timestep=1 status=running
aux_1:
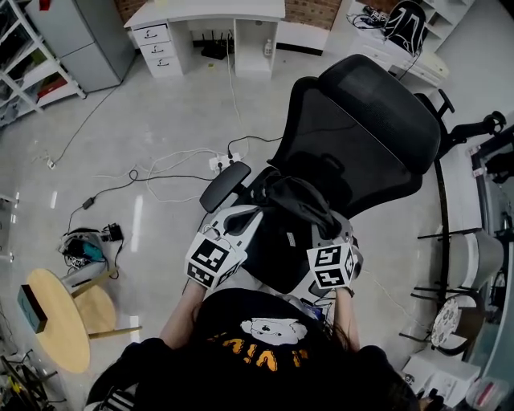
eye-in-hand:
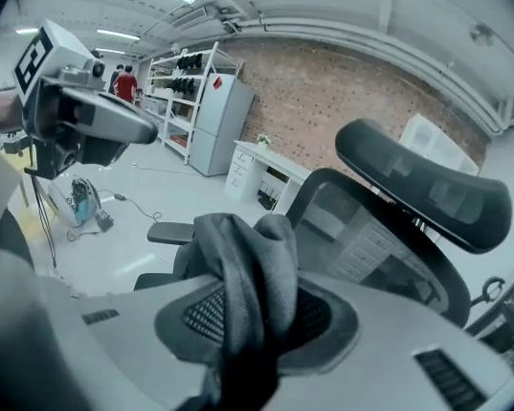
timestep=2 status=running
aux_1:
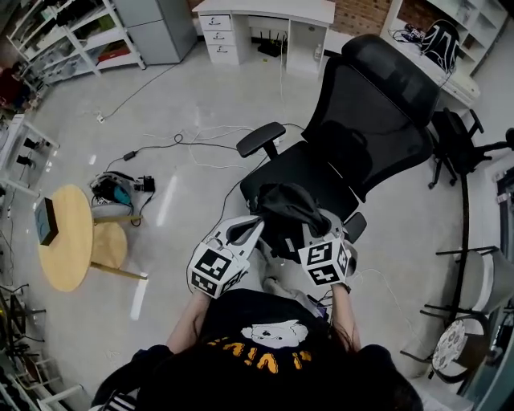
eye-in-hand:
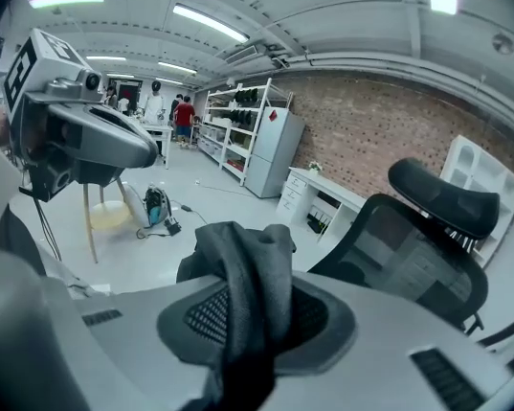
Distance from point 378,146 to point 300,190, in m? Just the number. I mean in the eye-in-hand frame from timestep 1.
0.27

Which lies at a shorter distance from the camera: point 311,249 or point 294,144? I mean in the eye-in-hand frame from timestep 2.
point 311,249

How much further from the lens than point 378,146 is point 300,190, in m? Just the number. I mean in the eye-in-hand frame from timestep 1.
0.24

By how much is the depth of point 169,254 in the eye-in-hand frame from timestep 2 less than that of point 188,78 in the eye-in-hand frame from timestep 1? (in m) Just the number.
0.65

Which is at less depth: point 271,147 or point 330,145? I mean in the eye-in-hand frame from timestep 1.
point 330,145

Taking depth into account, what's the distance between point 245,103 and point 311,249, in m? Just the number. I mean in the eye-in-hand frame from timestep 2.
2.99

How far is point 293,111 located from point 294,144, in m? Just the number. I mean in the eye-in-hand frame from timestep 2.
0.72

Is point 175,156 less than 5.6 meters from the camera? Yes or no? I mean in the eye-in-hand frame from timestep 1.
Yes

